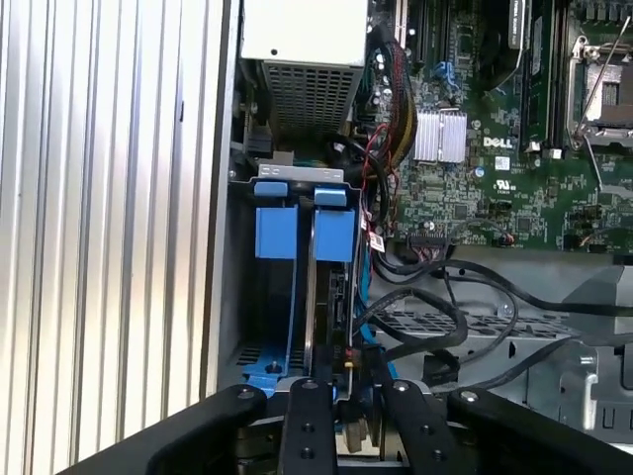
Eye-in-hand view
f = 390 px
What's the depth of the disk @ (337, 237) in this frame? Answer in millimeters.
197 millimeters
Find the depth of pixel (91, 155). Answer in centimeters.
34.3 centimeters
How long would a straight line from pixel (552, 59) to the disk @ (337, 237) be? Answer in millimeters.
271 millimeters
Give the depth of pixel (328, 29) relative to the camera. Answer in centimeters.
19.4 centimeters
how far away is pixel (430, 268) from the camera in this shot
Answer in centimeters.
33.8 centimeters
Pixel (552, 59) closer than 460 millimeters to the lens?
yep
